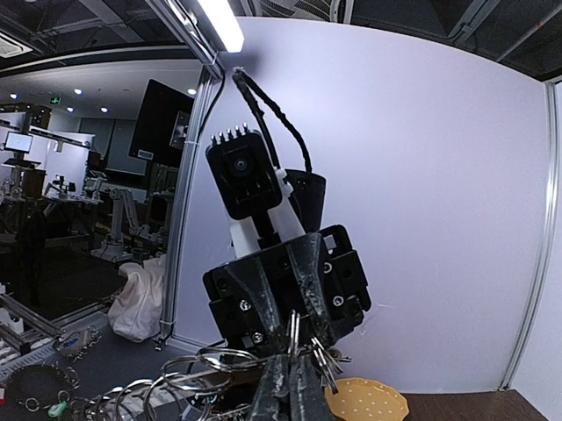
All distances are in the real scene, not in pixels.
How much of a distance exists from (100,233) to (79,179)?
2.822 feet

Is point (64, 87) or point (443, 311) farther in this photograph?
point (64, 87)

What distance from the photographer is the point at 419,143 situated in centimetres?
67.8

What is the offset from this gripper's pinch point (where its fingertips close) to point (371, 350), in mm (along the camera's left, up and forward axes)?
(-221, -310, 591)

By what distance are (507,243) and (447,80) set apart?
472mm

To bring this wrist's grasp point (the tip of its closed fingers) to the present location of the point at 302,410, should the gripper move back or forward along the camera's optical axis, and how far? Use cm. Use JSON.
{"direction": "back", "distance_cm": 3.2}

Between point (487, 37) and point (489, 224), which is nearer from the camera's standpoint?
point (489, 224)

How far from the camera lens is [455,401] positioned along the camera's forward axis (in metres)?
0.555

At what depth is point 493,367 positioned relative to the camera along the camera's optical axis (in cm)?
64.7

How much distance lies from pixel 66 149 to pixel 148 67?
1.619m

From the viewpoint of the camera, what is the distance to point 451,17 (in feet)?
7.270

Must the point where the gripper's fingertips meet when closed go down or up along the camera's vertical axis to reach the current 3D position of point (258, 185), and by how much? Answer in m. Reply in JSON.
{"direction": "up", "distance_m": 0.068}

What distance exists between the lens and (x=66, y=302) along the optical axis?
1.964 m

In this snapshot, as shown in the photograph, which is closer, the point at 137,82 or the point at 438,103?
the point at 438,103

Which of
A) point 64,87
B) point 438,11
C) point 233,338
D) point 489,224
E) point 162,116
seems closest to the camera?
point 233,338

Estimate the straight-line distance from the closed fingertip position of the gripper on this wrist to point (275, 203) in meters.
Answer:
0.110

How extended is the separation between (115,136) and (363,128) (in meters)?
5.199

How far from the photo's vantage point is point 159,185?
444.9 cm

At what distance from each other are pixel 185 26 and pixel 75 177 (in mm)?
4015

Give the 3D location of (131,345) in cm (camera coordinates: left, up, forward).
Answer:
(38.2, -34.1, 62.0)

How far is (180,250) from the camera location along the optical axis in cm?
72.6

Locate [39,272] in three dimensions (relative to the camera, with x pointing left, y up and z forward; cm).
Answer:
(188.7, -49.3, 171.1)

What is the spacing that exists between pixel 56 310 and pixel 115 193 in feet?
4.776

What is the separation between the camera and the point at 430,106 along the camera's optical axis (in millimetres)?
673

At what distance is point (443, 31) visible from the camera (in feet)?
8.013

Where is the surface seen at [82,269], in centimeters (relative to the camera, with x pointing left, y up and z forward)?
(231.6, -70.6, 283.1)

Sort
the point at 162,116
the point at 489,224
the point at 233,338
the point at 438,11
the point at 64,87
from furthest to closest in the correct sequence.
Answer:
1. the point at 64,87
2. the point at 438,11
3. the point at 162,116
4. the point at 489,224
5. the point at 233,338
